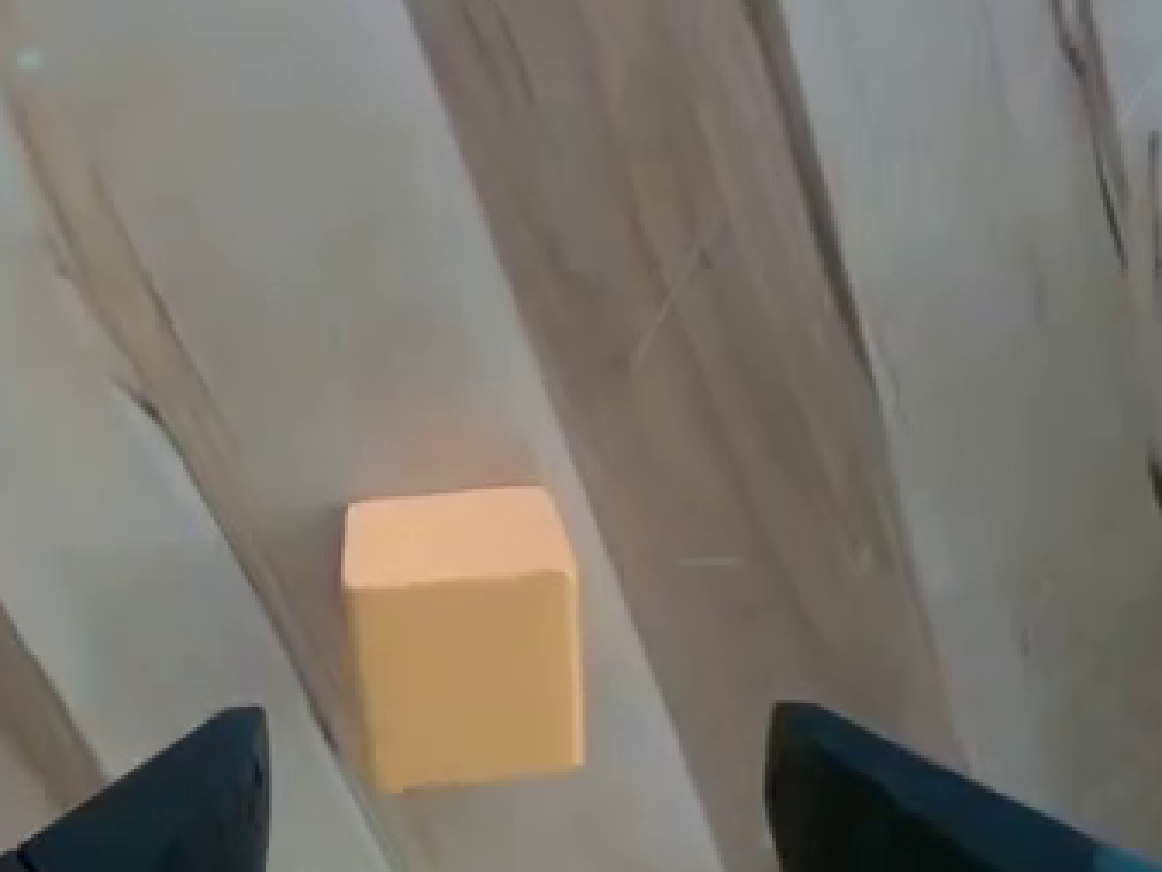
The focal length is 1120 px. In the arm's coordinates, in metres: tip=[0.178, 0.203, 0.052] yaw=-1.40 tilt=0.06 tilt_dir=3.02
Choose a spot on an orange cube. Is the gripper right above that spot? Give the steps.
Orange cube: at (460, 635)
Spot straight below the gripper: (517, 609)
Error right in the image: about -0.007 m
Error up in the image: about -0.003 m
Image right, in the arm's axes = (cos(yaw), sin(yaw)) = (cos(-1.40), sin(-1.40)) = (0.170, -0.985)
Image up, in the arm's axes = (-sin(yaw), cos(yaw)) = (0.985, 0.170)
Move = error right * image right + error up * image up = -0.007 * (0.170, -0.985) + (-0.003) * (0.985, 0.170) = (-0.004, 0.006) m
Target = tip + move = (0.178, 0.203) + (-0.004, 0.006) = (0.174, 0.209) m
Distance to move = sqrt((-0.004)^2 + 0.006^2) = 0.007 m
Lined up (within 0.02 m)? 0.007 < 0.02, so yes
